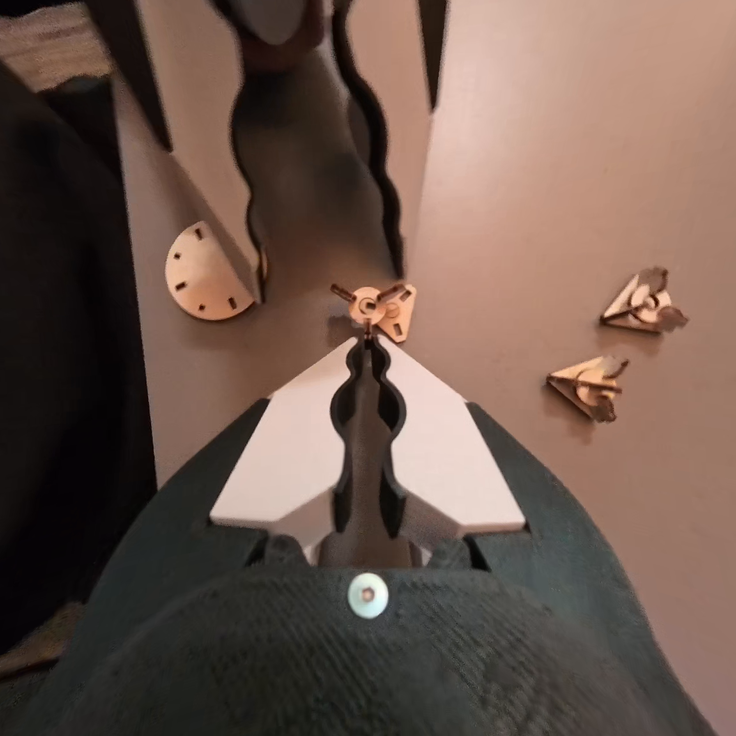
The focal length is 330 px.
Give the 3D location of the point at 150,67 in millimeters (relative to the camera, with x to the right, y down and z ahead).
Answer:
(-62, -87, 95)

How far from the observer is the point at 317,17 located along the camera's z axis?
13.6cm

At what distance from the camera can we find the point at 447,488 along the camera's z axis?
0.231 feet

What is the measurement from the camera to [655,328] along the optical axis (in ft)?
0.517

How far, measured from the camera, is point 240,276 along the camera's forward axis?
14.6 cm

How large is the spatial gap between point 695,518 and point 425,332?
15.6 cm

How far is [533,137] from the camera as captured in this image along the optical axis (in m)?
0.169

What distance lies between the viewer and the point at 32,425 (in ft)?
0.501

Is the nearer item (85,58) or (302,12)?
(302,12)

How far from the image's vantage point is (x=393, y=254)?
0.526 ft

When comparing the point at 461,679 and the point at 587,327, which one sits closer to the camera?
the point at 461,679

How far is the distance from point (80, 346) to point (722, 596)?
1.093 ft

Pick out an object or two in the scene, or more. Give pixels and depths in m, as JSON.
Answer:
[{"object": "round slotted wooden disc", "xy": [201, 279], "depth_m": 0.172}, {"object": "wooden triangular plate", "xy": [400, 323], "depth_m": 0.165}]

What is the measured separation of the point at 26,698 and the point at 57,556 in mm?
136

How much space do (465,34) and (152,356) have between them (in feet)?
0.772

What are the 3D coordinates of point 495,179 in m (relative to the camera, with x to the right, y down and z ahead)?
(0.066, -0.097, 0.169)

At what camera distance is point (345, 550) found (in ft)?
0.541

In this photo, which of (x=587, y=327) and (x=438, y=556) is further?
(x=587, y=327)
